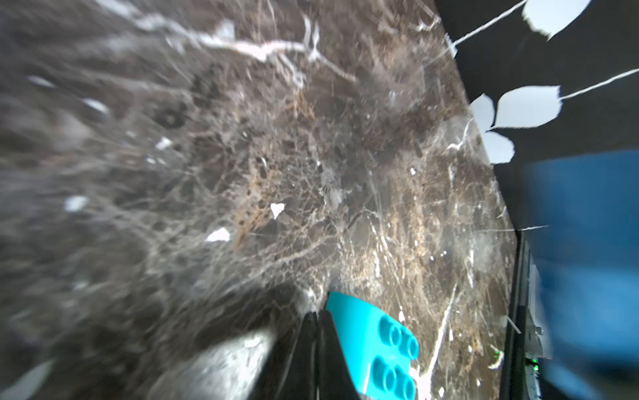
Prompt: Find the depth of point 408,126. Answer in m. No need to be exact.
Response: 0.22

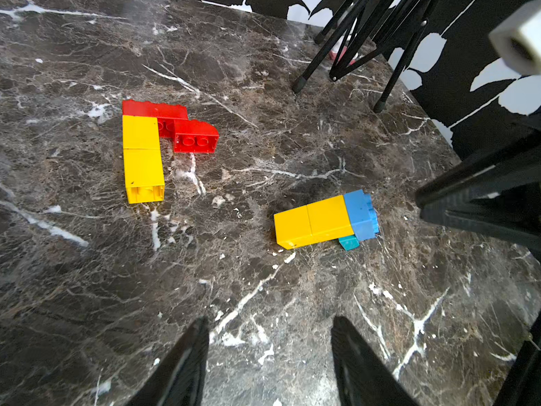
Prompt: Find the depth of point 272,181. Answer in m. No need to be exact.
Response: 0.31

